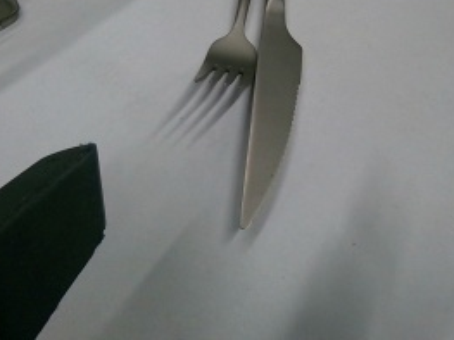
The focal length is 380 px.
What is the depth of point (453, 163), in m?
0.156
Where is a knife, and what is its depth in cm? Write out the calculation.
Position in the image: (278, 49)
Edges: (257, 76), (299, 81)
Apparent size = sqrt((299 - 257)^2 + (81 - 76)^2) = 42 px
True size: about 1.9 cm
Distance from the camera = focal length * true size / apparent size = 380 * 1.9 / 42 = 17.2 cm
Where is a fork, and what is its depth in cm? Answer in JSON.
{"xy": [230, 59], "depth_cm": 17.4}
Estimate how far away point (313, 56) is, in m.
0.185
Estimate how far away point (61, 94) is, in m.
0.155
